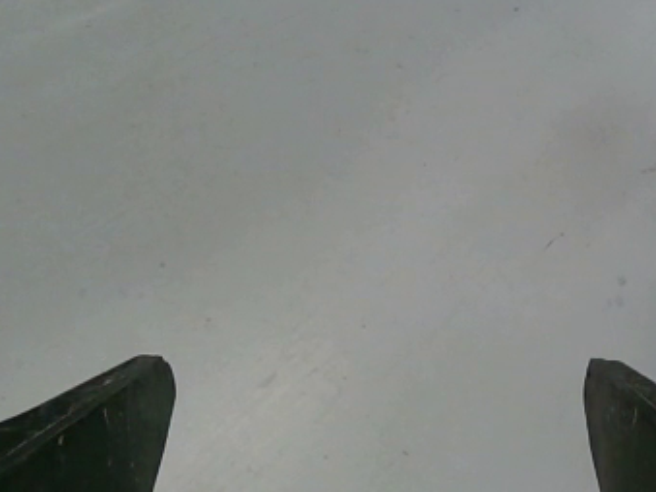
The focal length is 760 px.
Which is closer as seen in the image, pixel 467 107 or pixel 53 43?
pixel 53 43

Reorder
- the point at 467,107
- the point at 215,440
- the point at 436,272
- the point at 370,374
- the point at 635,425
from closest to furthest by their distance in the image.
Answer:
the point at 635,425, the point at 215,440, the point at 370,374, the point at 436,272, the point at 467,107

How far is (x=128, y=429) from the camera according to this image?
0.13m

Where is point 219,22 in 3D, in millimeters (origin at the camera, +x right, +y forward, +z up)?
(-68, 504, 143)

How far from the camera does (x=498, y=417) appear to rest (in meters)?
0.40

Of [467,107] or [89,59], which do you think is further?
[467,107]

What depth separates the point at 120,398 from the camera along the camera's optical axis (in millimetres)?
129

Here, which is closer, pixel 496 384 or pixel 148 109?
pixel 496 384

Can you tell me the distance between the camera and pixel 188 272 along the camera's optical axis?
0.41 meters

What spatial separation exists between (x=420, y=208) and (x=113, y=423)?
1.159ft

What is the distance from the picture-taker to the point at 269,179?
0.45 meters

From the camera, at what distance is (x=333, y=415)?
0.38 metres

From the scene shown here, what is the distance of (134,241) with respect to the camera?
41.0 centimetres

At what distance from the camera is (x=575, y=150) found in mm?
518

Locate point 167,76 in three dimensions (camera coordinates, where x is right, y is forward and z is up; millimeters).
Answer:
(-95, 471, 101)

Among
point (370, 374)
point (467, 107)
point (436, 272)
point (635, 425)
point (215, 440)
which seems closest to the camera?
point (635, 425)

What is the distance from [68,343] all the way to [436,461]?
0.19 meters

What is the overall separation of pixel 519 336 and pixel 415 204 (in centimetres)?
10.1

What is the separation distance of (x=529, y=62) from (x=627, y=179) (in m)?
0.11

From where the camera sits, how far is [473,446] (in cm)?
38.9

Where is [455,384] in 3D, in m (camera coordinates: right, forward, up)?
(0.070, 0.406, -0.075)

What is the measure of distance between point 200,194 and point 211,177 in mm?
14

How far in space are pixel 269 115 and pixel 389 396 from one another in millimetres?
189
